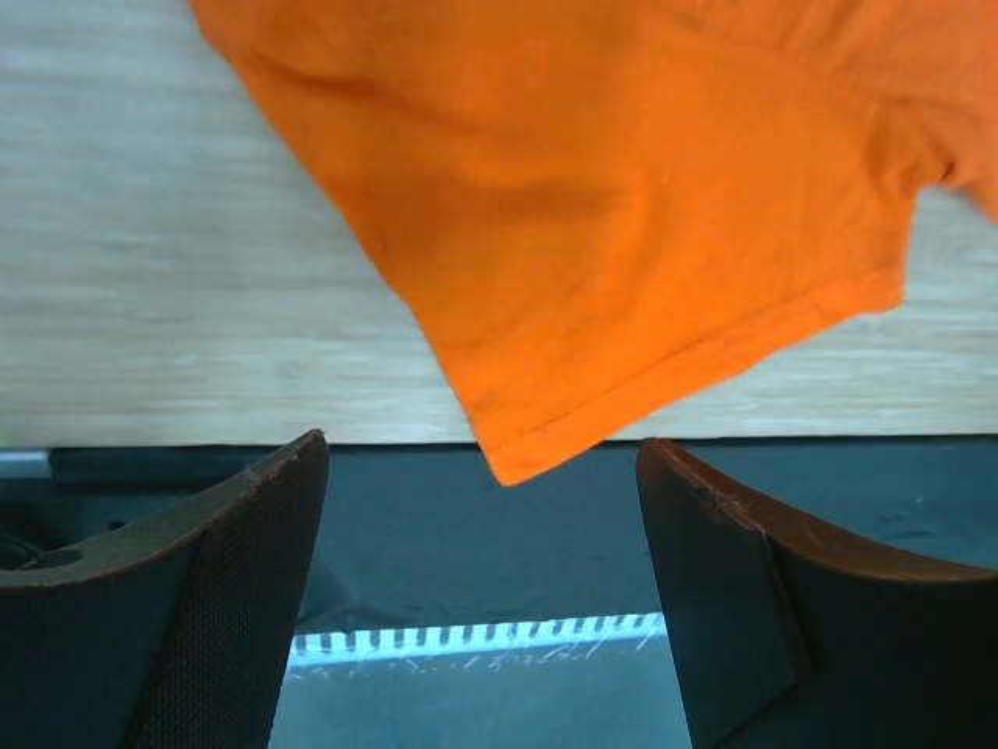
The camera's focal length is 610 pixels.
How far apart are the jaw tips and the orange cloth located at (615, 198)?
Around 8.9 centimetres to the orange cloth.
